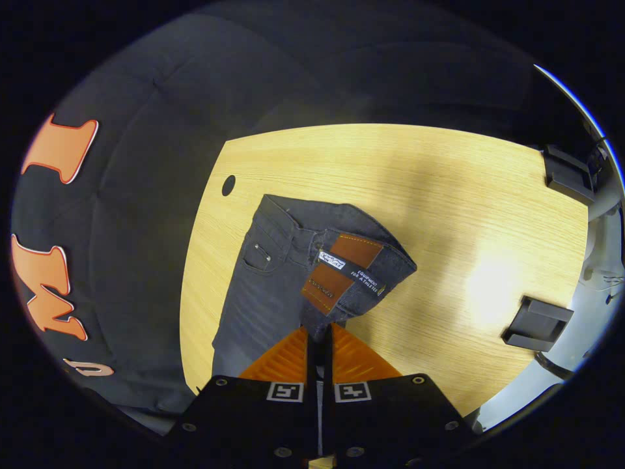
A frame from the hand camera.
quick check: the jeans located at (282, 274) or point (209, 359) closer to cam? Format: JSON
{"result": "jeans located at (282, 274)"}
